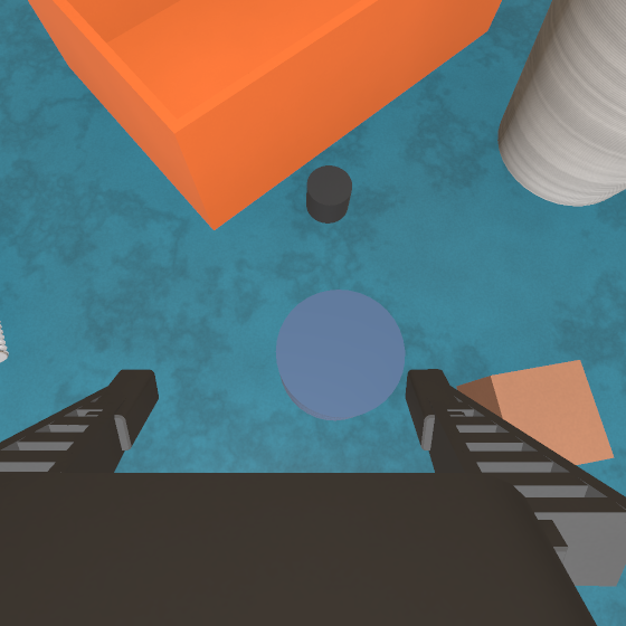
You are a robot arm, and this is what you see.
the spot at (318, 320) further than 30 centimetres from cam
(yes/no) Answer: no
please estimate depth for the spot at (296, 89) Answer: 12.9 centimetres
What's the z-distance of the cylinder near (339, 354) from the camera? Answer: 12.3 centimetres
Please report the distance between the lens and the block near (548, 408). Answer: 11.9 centimetres
What's the spatial distance between the block near (548, 408) and the cap near (328, 193)? Answer: 9.7 centimetres
Check whether the distance from the camera to the cap near (328, 193) exceeds 30 centimetres. (yes/no) Answer: no
Now find how far the spot at (9, 421) is from the cylinder near (339, 354). Answer: 11.0 centimetres
Estimate how far from the lens the spot at (233, 3) is. Answer: 18.7 centimetres
